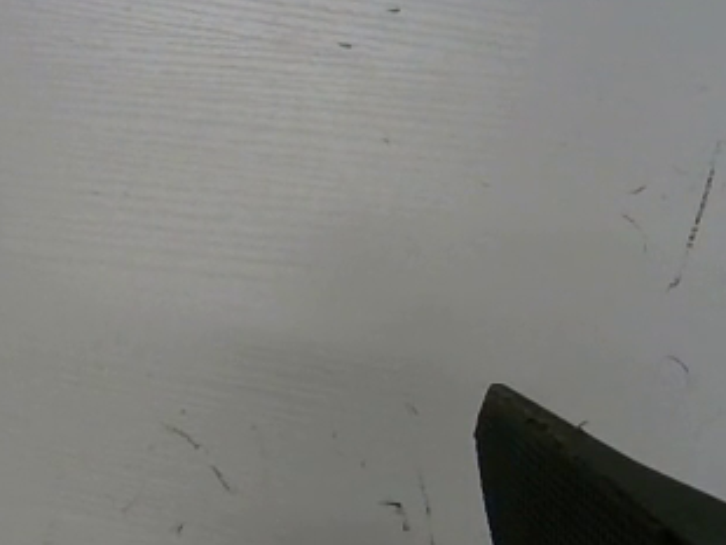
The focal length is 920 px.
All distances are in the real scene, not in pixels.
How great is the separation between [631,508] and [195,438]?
274 mm

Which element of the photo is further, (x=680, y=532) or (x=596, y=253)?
(x=596, y=253)

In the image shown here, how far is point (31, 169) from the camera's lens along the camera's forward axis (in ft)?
1.146

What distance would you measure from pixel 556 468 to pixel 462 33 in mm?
263

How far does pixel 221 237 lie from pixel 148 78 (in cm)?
6.8

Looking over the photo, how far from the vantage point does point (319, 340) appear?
352 millimetres

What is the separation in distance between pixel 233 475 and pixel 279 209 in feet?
0.345

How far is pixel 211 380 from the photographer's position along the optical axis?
1.154ft

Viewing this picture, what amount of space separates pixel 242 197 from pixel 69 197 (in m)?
0.069

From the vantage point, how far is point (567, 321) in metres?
0.354

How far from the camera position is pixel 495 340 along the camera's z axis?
1.161 ft

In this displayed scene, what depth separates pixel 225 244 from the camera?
35.1cm

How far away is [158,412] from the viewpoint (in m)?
0.351

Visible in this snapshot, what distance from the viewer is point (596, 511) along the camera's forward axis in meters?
0.103

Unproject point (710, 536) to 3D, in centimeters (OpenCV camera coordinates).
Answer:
(3.2, 2.5, 9.0)

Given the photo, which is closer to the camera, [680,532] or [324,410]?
[680,532]

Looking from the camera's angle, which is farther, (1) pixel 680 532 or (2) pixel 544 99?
(2) pixel 544 99

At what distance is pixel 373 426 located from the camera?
0.353 meters

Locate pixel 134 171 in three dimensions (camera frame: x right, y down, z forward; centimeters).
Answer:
(-8.9, -3.9, 35.0)

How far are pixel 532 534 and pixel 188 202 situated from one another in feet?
0.826

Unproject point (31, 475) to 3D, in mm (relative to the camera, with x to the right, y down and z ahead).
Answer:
(-132, 81, 350)
